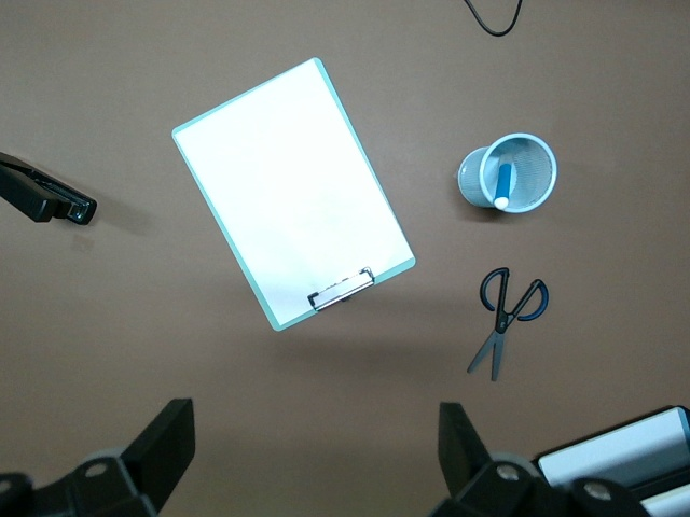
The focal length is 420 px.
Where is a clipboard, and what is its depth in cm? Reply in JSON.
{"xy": [276, 161], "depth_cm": 56.2}
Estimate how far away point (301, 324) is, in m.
0.590
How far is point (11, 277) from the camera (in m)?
0.577
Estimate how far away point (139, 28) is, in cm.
54.3
